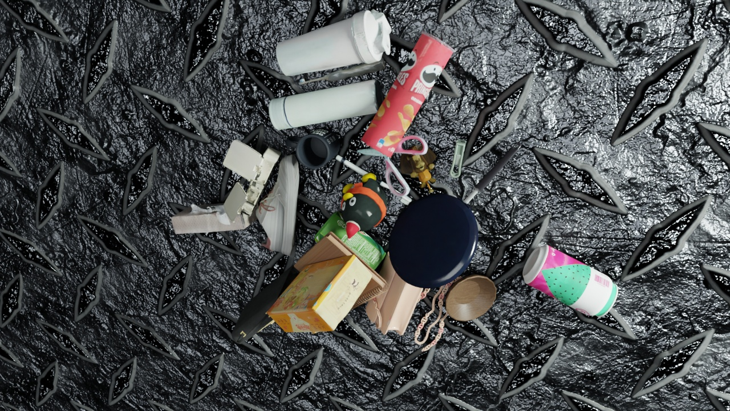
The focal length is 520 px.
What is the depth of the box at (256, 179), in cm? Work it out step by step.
Opposite edges: (269, 147), (231, 221)
Real span parallel to the image plane ≈ 17.1 cm
Span in the image = √((269 − 231)² + (221 − 147)²) = 83 px
Distance from the camera = focal length × real span / span in the image = 520 × 17.1 / 83 = 107.1 cm
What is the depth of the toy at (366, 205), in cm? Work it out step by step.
Opposite edges: (365, 174), (365, 231)
Real span parallel to the image plane ≈ 11.8 cm
Span in the image = 231 − 174 = 57 px
Distance from the camera = focal length × real span / span in the image = 520 × 11.8 / 57 = 107.6 cm
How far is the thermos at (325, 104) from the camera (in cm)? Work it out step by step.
Opposite edges: (269, 115), (382, 95)
Real span parallel to the image plane ≈ 23.3 cm
Span in the image = √((382 − 269)² + (115 − 95)²) = 115 px
Distance from the camera = focal length × real span / span in the image = 520 × 23.3 / 115 = 105.4 cm
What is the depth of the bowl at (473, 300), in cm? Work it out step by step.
Opposite edges: (446, 297), (495, 297)
Real span parallel to the image plane ≈ 10.6 cm
Span in the image = 495 − 446 = 49 px
Distance from the camera = focal length × real span / span in the image = 520 × 10.6 / 49 = 112.5 cm
